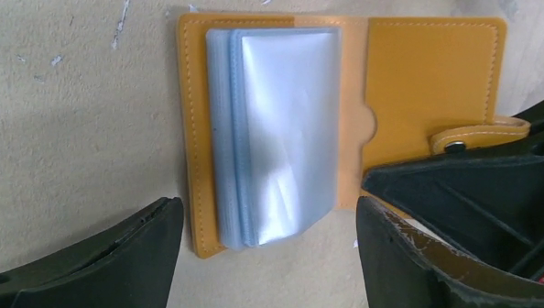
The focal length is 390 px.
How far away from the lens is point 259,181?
0.559ft

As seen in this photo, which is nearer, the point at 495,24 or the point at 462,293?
the point at 462,293

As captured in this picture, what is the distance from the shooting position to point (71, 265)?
0.269ft

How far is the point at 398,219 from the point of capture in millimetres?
116

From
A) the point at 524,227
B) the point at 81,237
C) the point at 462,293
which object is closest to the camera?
the point at 462,293

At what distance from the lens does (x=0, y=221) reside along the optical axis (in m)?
0.134

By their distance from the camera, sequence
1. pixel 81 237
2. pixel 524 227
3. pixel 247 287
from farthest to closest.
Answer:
pixel 247 287, pixel 524 227, pixel 81 237

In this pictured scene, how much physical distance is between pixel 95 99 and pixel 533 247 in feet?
0.623

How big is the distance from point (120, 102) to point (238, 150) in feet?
0.159

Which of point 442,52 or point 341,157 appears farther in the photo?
point 341,157

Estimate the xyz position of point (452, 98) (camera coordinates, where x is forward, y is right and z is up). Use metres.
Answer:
(0.172, 0.082, 0.025)

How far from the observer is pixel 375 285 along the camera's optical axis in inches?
4.58

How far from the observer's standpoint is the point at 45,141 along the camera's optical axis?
0.447 ft

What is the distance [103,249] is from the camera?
9.2 cm

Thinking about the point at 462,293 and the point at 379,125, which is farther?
the point at 379,125

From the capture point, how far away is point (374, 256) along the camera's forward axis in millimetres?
118

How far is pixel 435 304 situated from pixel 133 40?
0.130 meters

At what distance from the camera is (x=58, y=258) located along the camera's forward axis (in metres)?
0.087

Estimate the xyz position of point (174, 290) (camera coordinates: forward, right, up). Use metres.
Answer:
(0.176, -0.043, -0.060)

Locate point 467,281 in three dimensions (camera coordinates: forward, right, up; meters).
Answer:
(0.072, 0.036, -0.024)

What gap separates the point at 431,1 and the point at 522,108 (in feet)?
0.573

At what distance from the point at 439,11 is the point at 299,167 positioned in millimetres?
153

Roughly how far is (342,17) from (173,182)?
109 millimetres
